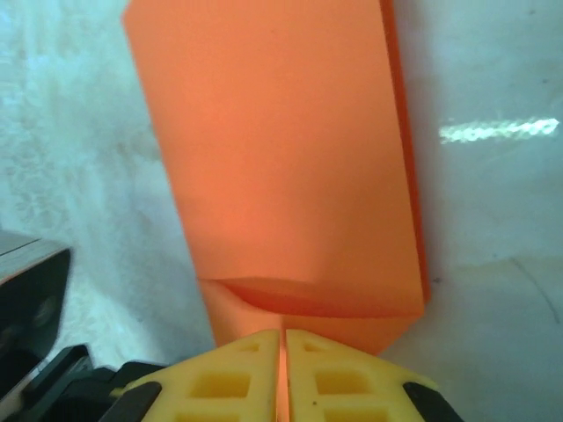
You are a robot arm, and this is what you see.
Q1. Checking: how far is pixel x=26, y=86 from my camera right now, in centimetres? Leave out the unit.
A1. 24.5

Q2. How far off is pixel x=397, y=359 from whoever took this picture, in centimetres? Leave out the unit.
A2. 8.7

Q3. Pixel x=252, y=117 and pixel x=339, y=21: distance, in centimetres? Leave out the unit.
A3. 3.2

